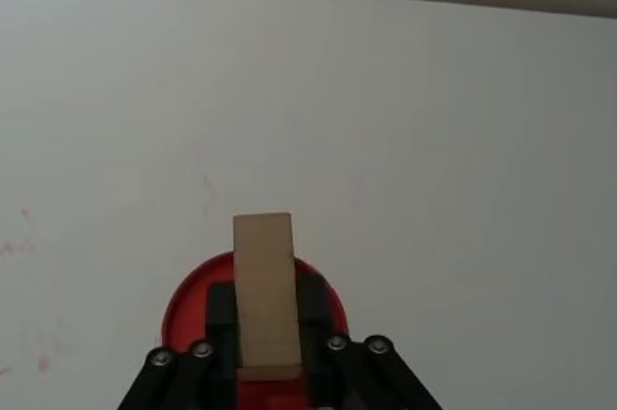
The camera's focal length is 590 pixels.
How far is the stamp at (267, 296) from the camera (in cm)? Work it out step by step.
Physical size ~ 1.7 cm
Edge pixels: (236, 299), (296, 295)
Size in the image = sqrt((296 - 236)**2 + (299 - 295)**2) = 60 px
Distance = focal length * physical size / size in the image = 590 * 1.7 / 60 = 16.7 cm
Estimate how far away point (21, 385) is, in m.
0.210
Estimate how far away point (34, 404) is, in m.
0.207
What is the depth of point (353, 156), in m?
0.268
